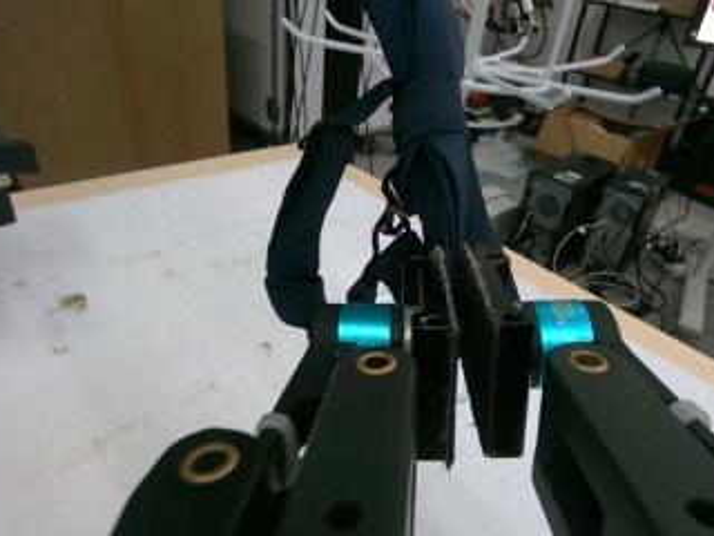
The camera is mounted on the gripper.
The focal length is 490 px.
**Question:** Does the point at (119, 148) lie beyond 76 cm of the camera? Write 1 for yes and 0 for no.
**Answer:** 1

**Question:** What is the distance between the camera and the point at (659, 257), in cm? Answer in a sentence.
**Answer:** From where the picture was taken, the point at (659, 257) is about 186.1 cm away.

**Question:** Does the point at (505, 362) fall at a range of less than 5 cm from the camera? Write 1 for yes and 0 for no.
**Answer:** 0

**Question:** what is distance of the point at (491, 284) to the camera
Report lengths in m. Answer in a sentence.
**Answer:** In this image, the depth of the point at (491, 284) is roughly 0.088 m.

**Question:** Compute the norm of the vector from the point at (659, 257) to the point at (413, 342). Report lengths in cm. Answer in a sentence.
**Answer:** Taking depth into account, the point at (659, 257) and the point at (413, 342) are 215.7 cm apart.

